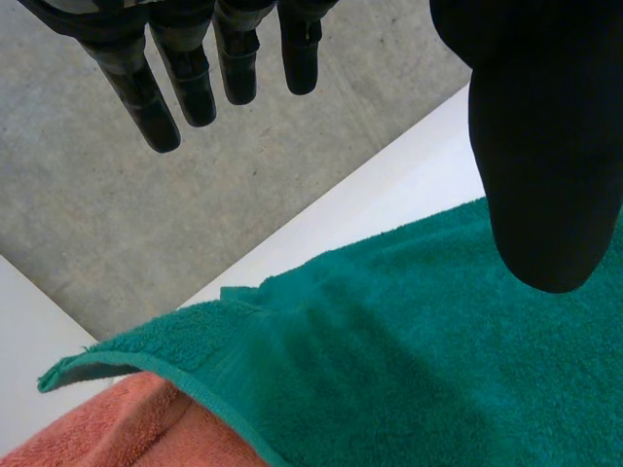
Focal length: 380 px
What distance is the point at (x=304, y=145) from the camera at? 642 mm
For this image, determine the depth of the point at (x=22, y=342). 450 mm
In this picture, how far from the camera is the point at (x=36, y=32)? 498 mm
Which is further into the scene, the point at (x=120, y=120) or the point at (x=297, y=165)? the point at (x=297, y=165)
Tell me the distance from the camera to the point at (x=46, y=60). 508 mm
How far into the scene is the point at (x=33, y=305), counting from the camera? 514 mm
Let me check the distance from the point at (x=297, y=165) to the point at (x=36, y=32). 397 mm
